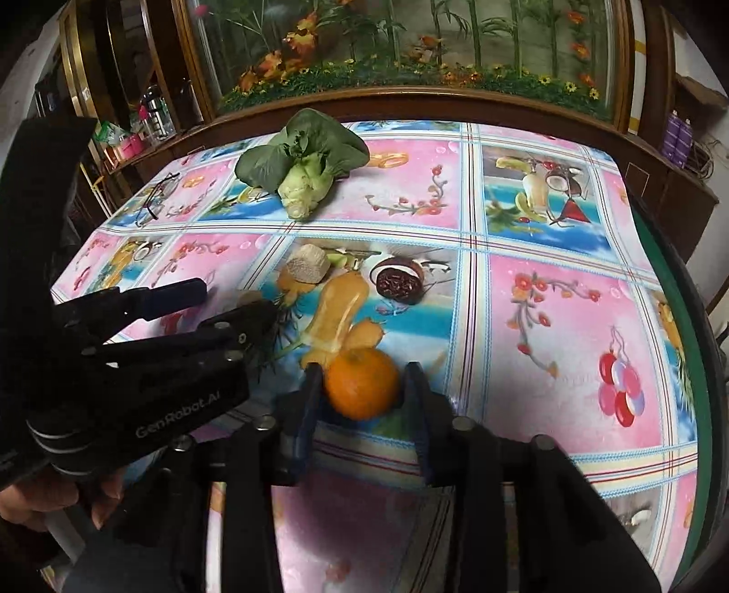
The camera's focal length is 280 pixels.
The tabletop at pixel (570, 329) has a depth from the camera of 4.9 inches.
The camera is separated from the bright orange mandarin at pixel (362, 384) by 4.1 inches.
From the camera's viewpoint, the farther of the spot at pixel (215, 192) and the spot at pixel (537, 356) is the spot at pixel (215, 192).
